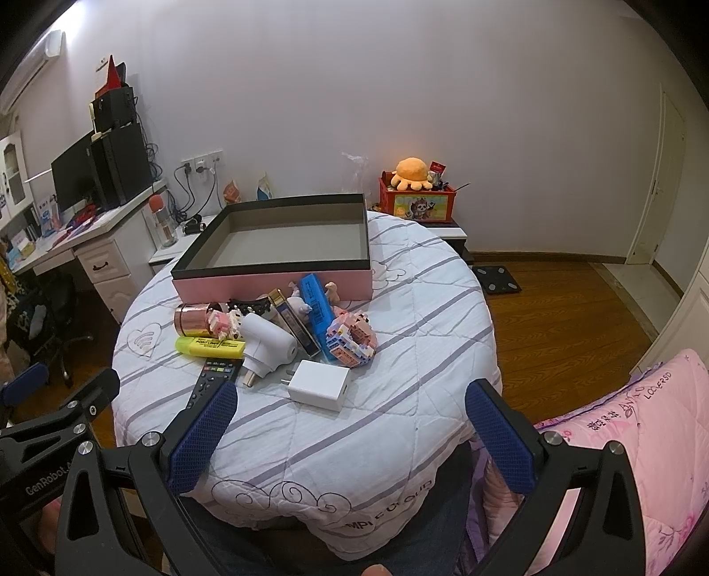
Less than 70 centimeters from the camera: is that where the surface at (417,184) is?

No

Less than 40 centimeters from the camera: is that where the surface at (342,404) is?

Yes

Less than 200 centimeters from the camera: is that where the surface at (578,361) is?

Yes

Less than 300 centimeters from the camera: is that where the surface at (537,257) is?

Yes

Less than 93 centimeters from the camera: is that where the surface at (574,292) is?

No

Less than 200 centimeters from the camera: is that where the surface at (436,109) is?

Yes

